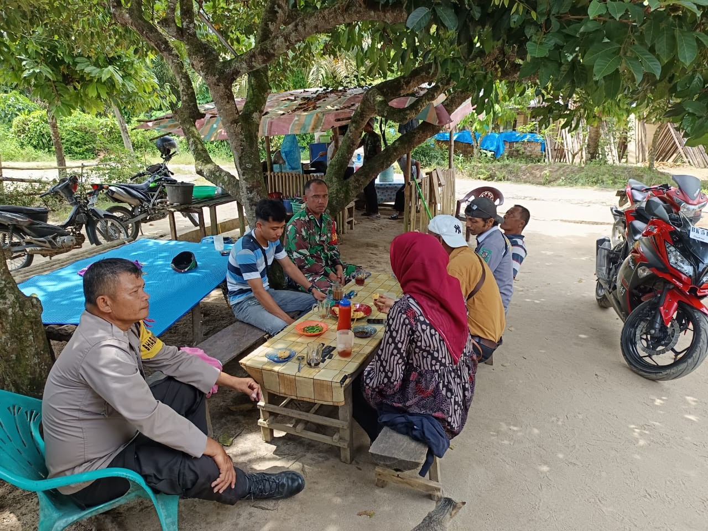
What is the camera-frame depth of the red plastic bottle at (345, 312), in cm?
296.3
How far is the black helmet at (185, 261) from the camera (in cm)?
441.8
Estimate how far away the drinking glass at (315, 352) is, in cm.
270.1
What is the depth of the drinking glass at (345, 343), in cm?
278.1
